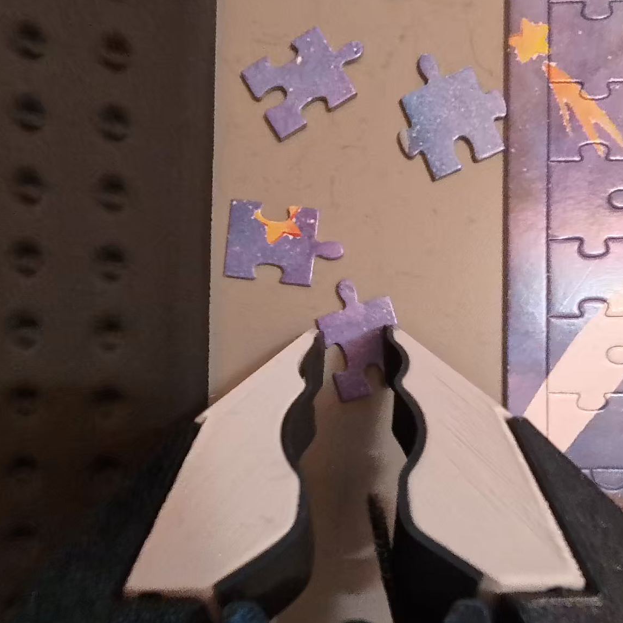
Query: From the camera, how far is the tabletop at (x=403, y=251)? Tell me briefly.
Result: Estimated at 158 millimetres.
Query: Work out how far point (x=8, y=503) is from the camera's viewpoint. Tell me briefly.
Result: Approximately 138 millimetres.
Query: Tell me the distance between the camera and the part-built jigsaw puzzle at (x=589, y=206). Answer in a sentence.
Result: The depth is 152 millimetres.
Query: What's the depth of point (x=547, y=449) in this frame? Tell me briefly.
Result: Close to 78 millimetres.
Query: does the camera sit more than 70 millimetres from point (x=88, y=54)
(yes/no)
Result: yes
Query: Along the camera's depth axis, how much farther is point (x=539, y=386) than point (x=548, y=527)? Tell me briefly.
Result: by 83 millimetres
